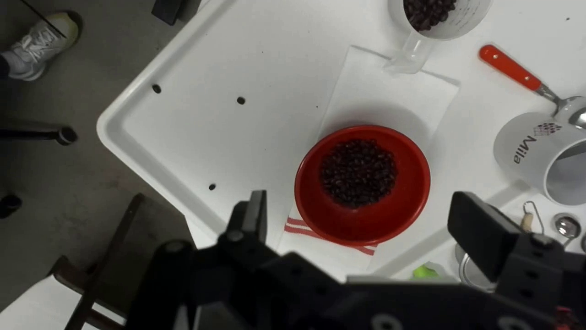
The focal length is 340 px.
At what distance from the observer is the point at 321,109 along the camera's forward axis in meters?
0.432

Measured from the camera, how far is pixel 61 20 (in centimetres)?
98.4

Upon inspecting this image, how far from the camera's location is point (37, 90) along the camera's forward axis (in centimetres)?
113.2

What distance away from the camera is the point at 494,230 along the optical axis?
12.7 cm

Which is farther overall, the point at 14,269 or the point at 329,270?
the point at 14,269

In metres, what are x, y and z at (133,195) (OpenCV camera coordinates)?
(-0.594, 0.113, 1.257)

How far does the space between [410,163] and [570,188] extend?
0.168m

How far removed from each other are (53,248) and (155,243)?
437 millimetres

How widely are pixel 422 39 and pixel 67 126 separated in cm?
124.3

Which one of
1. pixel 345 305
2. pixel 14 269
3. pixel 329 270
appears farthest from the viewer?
pixel 14 269

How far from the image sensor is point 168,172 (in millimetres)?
470

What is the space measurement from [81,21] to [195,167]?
0.903 meters

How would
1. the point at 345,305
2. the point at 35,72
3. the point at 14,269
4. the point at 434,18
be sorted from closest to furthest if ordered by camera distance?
the point at 345,305
the point at 434,18
the point at 35,72
the point at 14,269

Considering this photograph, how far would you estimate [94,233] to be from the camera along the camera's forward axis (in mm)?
1335

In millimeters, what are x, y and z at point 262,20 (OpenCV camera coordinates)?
(-35, -169, 394)

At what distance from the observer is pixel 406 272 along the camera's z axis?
0.511 m

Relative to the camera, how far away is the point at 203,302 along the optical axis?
0.375ft

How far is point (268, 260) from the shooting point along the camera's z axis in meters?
0.100

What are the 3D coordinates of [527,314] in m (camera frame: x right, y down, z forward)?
(0.053, 0.034, 0.075)

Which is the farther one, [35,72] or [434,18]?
[35,72]

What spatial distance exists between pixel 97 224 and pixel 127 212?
0.299m

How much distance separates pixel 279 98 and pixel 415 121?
0.579ft

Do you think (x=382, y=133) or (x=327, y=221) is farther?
(x=327, y=221)
